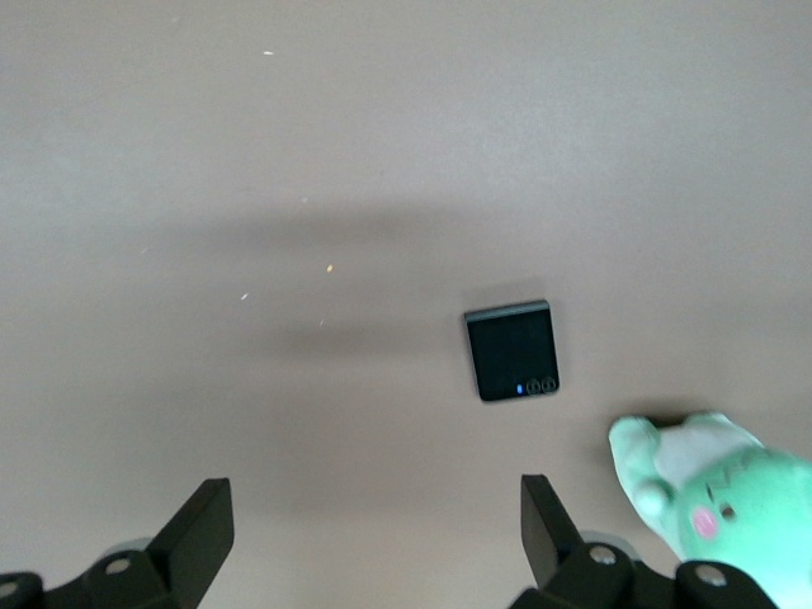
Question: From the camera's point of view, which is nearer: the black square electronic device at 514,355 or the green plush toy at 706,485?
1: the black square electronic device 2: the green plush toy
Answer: 2

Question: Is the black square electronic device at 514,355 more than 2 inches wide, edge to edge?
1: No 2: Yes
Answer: 2

